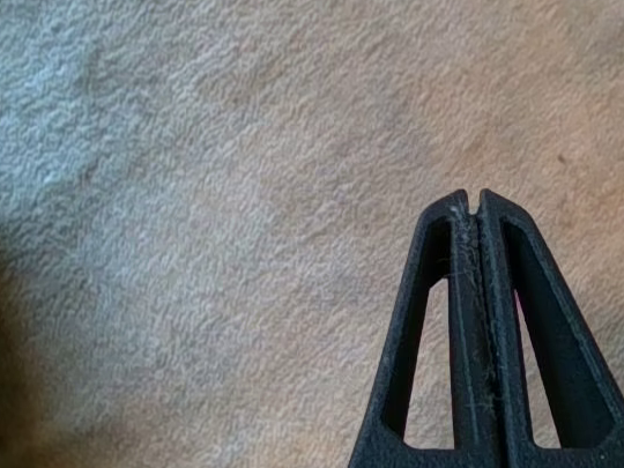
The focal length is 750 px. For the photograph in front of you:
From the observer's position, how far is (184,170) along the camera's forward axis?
2.171ft

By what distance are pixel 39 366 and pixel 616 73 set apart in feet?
1.803

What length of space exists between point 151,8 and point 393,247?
0.948 feet

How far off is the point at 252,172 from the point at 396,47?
0.162 m

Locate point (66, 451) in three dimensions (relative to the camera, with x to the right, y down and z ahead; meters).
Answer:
(-0.205, 0.185, 0.664)

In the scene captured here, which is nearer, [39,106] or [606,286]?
[606,286]

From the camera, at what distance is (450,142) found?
63.7 cm

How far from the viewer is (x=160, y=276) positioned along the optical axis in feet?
2.167

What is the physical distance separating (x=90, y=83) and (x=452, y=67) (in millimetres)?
307

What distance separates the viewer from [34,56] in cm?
68.1

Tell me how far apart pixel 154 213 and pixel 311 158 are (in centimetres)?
14.0

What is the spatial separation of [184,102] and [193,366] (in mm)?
224

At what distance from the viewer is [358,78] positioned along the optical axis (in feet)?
2.127

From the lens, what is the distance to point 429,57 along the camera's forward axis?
0.642 m

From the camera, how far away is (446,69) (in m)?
0.640

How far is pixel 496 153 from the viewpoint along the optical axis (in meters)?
0.632

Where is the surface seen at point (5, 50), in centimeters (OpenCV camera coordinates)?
(-25.7, -15.5, 68.4)

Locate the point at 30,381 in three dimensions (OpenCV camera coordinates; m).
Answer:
(-0.235, 0.126, 0.670)

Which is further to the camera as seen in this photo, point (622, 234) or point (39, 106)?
point (39, 106)

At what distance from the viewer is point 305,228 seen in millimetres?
648
